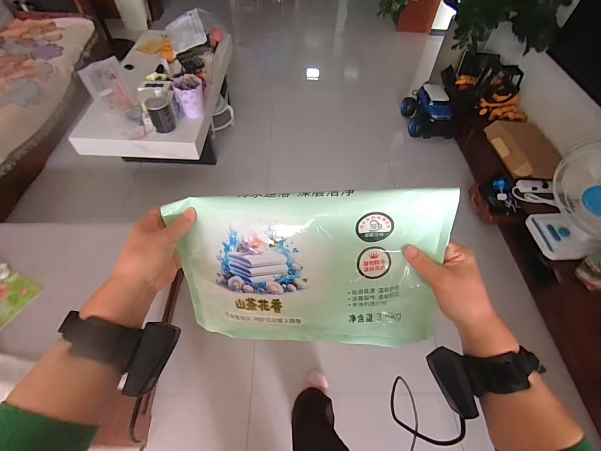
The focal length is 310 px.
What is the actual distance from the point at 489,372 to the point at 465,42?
1879mm

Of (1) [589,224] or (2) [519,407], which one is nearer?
(2) [519,407]

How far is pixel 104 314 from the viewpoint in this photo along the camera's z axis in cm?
30.0

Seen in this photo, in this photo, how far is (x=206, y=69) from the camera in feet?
5.847

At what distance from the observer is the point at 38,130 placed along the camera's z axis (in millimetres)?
1733

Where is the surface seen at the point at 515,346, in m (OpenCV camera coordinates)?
(0.226, 0.127, 0.323)

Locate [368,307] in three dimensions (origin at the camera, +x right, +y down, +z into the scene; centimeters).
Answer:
(8.5, 10.3, 38.5)

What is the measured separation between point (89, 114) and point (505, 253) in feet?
7.444

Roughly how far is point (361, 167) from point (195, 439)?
1856 millimetres

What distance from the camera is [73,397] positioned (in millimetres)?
276

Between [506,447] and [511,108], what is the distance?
2.018m

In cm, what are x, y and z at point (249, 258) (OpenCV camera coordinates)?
(-6.3, 4.0, 37.8)

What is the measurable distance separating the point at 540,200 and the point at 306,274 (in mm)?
1610

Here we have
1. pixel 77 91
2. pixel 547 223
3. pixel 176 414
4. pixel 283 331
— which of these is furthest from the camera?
pixel 77 91

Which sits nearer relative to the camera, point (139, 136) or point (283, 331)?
point (283, 331)

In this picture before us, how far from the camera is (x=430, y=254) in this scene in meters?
0.359

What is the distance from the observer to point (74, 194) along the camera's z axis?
1.818m

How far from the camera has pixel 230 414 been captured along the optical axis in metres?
1.167

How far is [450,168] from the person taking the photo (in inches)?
77.27

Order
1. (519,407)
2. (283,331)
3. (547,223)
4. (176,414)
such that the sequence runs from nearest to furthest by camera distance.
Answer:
1. (519,407)
2. (283,331)
3. (176,414)
4. (547,223)

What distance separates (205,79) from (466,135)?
1.613 m

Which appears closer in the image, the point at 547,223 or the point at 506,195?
the point at 547,223

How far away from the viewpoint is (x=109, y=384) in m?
0.300
